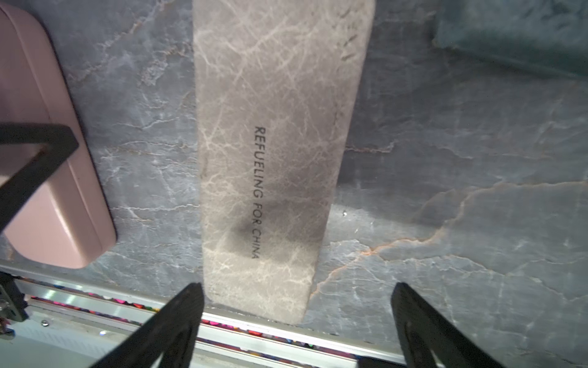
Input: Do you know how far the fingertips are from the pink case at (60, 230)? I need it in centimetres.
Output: 17.2
